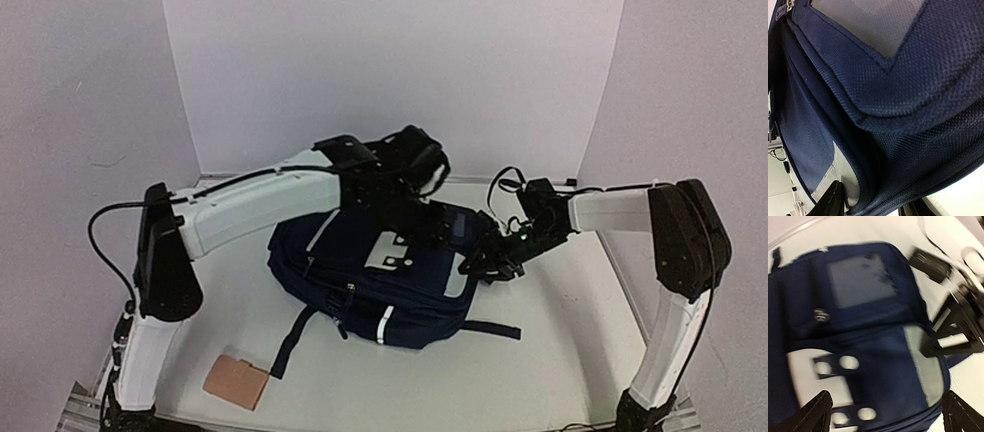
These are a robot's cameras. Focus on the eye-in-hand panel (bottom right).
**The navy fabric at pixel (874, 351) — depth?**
The navy fabric at pixel (874, 351) has a depth from the camera of 18.2 cm.

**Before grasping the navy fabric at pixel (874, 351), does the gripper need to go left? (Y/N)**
Y

